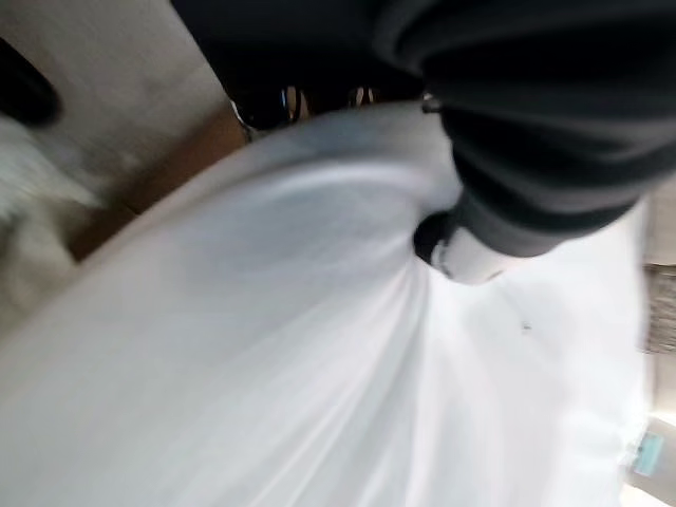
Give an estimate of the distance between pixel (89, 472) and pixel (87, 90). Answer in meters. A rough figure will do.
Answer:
about 0.63 m
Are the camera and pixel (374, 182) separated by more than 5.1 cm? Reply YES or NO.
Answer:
YES
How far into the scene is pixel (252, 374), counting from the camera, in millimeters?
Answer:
about 112 mm
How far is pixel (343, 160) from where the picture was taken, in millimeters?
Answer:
about 116 mm
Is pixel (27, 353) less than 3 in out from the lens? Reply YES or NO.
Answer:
NO
